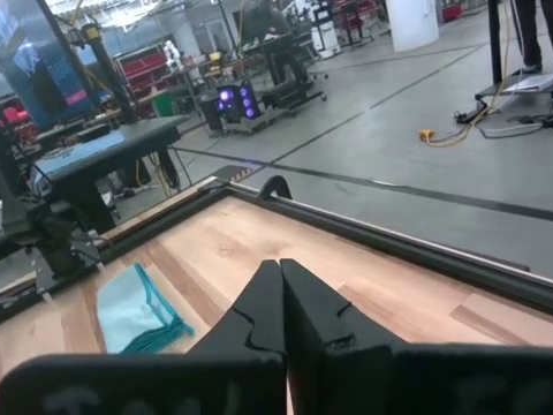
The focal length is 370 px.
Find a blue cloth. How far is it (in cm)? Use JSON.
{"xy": [142, 324], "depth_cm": 48.9}
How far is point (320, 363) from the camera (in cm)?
6.4
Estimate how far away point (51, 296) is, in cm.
69.1
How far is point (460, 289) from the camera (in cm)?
38.1
